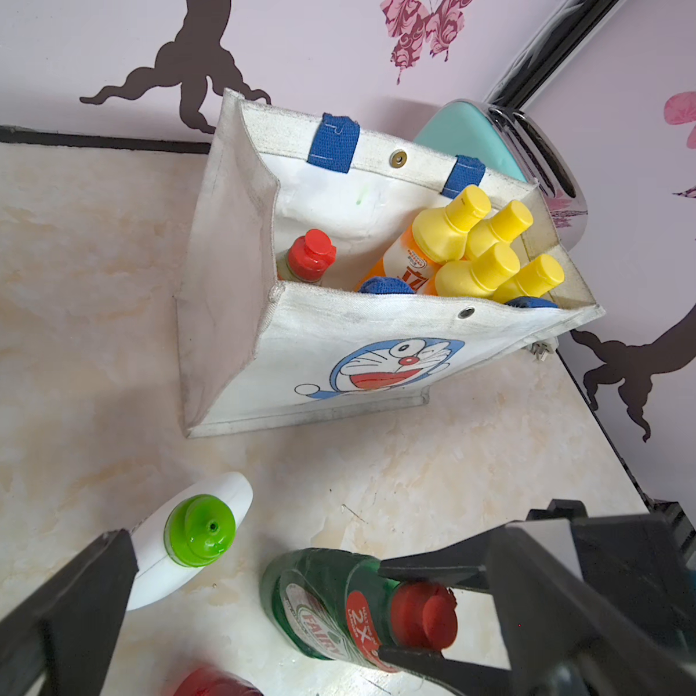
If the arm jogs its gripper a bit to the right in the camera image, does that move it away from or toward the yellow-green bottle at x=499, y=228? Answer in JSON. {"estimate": "toward"}
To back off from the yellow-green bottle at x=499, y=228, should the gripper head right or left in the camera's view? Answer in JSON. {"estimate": "left"}
